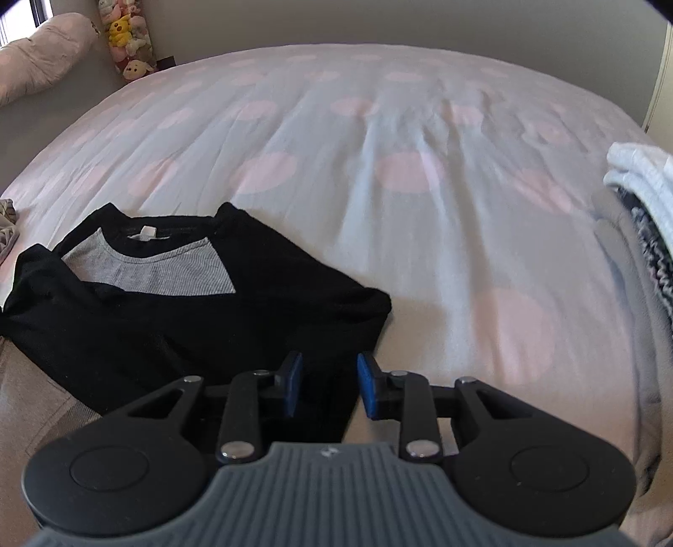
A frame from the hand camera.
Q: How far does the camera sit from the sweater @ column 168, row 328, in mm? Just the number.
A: 193
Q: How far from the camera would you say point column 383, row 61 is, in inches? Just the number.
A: 22.3
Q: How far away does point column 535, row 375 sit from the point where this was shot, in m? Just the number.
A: 0.168
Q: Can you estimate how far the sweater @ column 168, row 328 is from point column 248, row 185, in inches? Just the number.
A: 6.6
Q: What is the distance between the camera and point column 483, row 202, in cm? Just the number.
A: 25.9
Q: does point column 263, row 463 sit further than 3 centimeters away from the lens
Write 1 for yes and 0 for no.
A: 1
